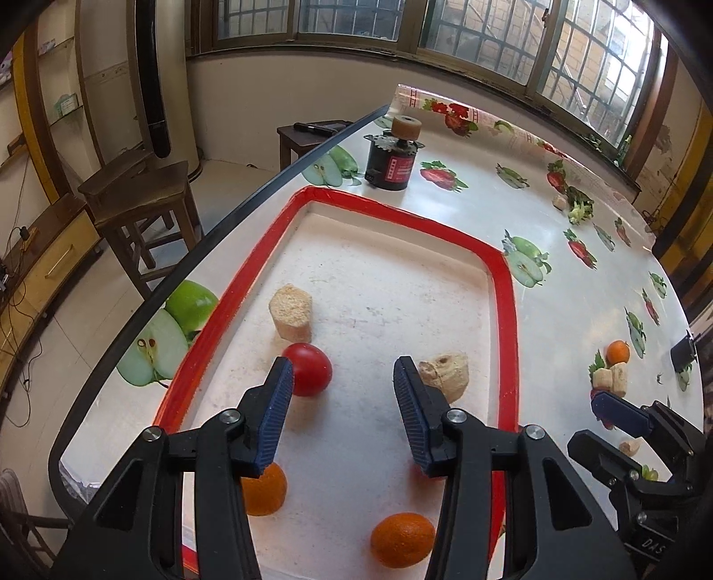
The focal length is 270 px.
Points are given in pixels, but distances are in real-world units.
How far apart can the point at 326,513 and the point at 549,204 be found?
0.569m

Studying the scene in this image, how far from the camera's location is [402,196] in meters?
0.318

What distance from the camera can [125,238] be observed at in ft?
3.019

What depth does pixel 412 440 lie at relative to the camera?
0.267 feet

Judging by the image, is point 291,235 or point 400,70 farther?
point 400,70

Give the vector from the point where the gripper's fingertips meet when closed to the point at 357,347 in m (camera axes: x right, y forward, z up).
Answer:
(0.010, 0.056, -0.003)

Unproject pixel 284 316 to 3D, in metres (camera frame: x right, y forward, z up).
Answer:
(-0.034, 0.162, -0.014)

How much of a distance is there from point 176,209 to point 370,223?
0.816m

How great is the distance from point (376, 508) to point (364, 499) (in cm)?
1.0

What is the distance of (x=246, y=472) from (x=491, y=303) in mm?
234

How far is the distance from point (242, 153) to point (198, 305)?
6.072ft

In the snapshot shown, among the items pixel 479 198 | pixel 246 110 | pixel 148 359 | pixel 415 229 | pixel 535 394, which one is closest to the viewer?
pixel 148 359

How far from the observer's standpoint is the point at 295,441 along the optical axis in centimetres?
14.5

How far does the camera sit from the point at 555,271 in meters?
0.275

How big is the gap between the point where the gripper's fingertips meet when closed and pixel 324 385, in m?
0.032

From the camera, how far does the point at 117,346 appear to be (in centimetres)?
14.5

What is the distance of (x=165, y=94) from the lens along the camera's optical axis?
101.8cm

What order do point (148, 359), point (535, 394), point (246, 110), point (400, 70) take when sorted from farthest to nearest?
1. point (246, 110)
2. point (400, 70)
3. point (535, 394)
4. point (148, 359)

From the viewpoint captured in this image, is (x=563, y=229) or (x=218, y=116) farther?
(x=218, y=116)

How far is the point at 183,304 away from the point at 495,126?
1.853 feet

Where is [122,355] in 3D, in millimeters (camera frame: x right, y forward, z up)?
(-151, 140, -43)

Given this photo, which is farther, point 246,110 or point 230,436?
point 246,110

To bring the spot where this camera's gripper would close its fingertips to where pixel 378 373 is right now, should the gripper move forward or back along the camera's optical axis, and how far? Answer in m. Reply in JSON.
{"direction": "forward", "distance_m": 0.047}

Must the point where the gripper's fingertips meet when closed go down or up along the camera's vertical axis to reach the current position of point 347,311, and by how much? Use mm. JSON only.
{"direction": "up", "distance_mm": 21}

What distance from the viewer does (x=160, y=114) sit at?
108.5 centimetres

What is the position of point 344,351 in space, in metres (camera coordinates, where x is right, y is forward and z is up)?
(0.001, 0.184, -0.040)

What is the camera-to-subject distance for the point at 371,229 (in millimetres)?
255
